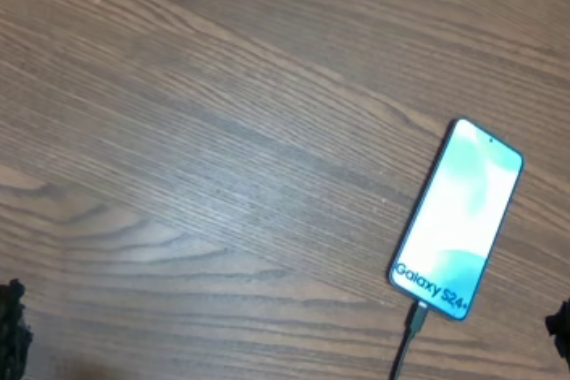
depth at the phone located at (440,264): 0.424 m.
